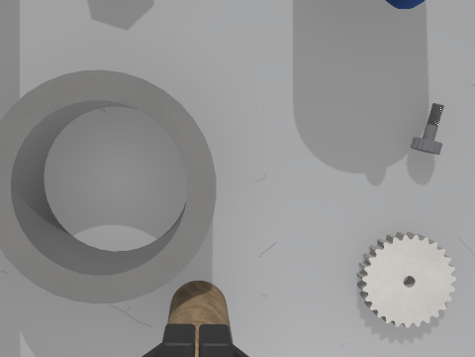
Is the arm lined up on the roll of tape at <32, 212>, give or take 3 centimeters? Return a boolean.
False
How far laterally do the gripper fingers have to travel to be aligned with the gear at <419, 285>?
Measured left/right from the fingertips, the gear at <419, 285> sits 11.5 centimeters right.
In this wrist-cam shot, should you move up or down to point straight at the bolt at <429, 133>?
In the camera picture, the vertical way to aim at the bolt at <429, 133> is up.
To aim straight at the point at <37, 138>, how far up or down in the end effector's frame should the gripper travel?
In the wrist camera image, the vertical offset of the point at <37, 138> from the gripper's pointing line is 6.4 centimeters up.
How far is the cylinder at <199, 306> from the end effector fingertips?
Distance from the fingertips to the cylinder at <199, 306>: 8.3 centimeters.
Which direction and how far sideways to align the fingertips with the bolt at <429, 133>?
The sideways correction needed to align the end effector with the bolt at <429, 133> is 11.7 centimeters right.
